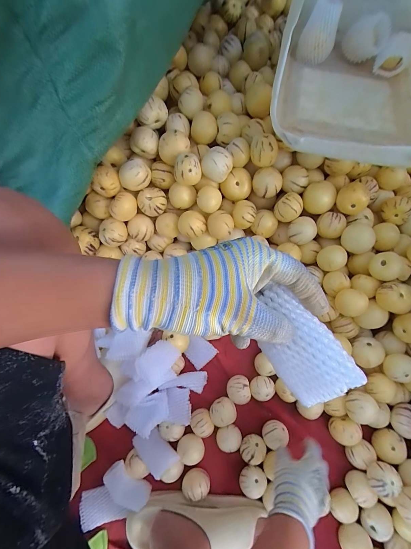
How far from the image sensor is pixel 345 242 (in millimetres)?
519

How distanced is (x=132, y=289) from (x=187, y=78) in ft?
1.838

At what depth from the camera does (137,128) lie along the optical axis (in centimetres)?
54.4

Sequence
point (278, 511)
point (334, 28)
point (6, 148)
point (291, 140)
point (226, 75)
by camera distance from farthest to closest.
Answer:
point (226, 75), point (334, 28), point (6, 148), point (291, 140), point (278, 511)

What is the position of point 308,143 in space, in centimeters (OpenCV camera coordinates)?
(15.8, -19.9, 39.9)

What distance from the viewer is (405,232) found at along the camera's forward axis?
53.4cm

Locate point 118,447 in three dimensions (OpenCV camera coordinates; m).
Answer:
(-0.187, 0.376, 0.552)

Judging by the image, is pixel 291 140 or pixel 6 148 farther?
pixel 6 148

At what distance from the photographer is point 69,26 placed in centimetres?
36.7

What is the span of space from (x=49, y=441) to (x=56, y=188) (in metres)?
0.395

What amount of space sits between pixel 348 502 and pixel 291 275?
564 millimetres

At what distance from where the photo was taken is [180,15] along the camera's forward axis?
46.1 cm

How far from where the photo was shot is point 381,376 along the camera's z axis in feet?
1.624

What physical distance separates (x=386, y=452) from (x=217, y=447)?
0.340m

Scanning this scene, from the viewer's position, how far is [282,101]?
1.605ft

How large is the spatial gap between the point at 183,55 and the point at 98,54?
0.322m

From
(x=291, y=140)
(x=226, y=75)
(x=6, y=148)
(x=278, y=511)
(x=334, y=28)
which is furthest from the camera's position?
(x=226, y=75)

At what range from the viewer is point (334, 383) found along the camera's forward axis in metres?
0.192

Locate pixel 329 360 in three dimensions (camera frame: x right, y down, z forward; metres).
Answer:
(0.096, 0.067, 0.192)

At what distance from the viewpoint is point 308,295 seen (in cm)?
20.1

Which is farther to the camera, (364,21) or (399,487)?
(364,21)

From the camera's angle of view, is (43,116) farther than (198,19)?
No

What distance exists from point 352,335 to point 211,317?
1.573ft
